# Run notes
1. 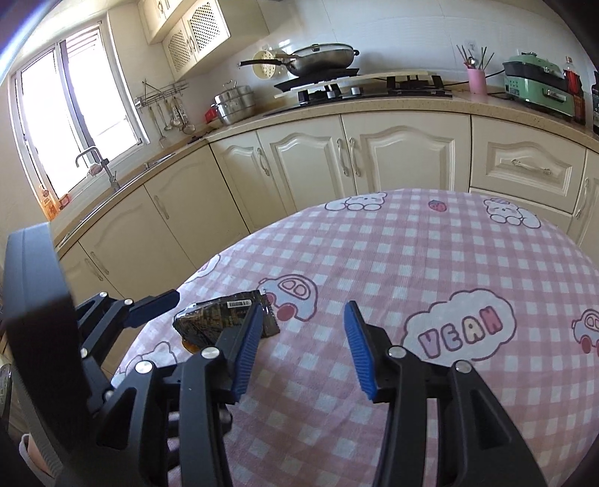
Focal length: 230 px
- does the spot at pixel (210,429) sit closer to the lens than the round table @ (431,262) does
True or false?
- true
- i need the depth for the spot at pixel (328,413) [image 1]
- approx. 4.6 inches
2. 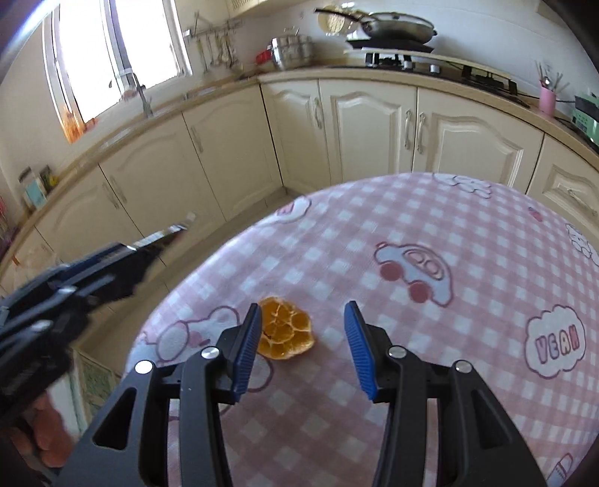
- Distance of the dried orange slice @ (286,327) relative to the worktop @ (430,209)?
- approx. 6.5 inches
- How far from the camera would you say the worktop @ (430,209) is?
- approx. 7.5 inches
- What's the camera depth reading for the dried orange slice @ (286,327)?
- approx. 5.2 inches
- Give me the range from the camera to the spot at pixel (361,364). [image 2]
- approx. 3.3 inches
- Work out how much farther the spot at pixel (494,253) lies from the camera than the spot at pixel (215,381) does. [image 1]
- approx. 3.7 inches
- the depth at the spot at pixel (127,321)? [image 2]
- approx. 38.4 inches
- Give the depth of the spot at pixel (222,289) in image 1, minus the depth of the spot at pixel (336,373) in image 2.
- 4.5 inches
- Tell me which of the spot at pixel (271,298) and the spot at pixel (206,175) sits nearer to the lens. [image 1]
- the spot at pixel (271,298)
